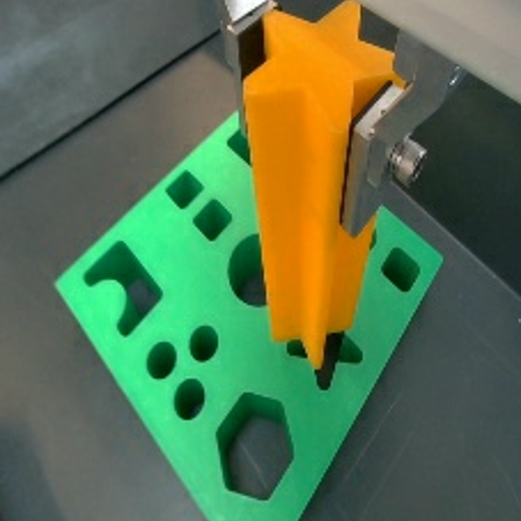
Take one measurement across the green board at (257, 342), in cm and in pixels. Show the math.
True span ≈ 23.5 cm
Edges: (99, 242), (361, 407)
Span in pixels = √((361 − 99)² + (407 − 242)²) = 310 px
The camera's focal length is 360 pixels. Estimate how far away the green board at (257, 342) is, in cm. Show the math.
Depth = focal length × true span ÷ span in pixels = 360 × 23.5 ÷ 310 = 27.3 cm
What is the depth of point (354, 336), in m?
0.272
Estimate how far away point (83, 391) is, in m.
0.300
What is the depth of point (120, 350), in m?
0.264
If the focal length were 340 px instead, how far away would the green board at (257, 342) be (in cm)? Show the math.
Depth = focal length × true span ÷ span in pixels = 340 × 23.5 ÷ 310 = 25.8 cm
